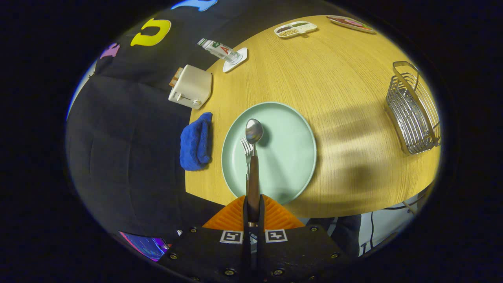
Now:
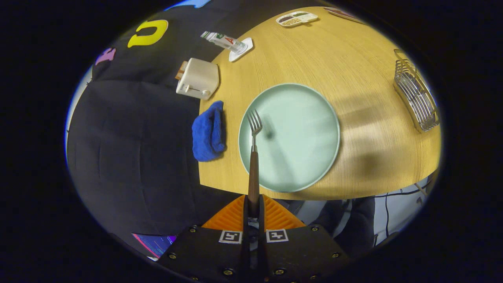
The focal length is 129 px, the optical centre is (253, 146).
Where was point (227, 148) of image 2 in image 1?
[212, 160]
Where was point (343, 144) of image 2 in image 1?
[321, 164]
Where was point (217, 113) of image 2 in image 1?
[205, 125]
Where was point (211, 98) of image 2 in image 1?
[201, 108]
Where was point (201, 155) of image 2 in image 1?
[187, 164]
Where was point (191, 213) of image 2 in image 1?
[177, 219]
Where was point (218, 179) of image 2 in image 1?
[202, 189]
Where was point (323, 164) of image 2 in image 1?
[300, 183]
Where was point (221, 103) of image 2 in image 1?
[210, 114]
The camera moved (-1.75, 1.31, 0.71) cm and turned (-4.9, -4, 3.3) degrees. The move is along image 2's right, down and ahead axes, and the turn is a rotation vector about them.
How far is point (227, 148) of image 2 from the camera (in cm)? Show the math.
Same point in image 1: (212, 160)
Lens distortion: small
Without the rotation = (212, 160) rotated by (4.9, 4, -3.3) degrees = (222, 151)
Disparity in x = 222 − 227 = -5 px, too small to triangulate
Estimated depth ≈ 35.7 cm
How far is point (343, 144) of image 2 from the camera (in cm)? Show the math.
Same point in image 1: (321, 164)
Lens distortion: too large to triangulate
Estimated depth ≈ 15.1 cm
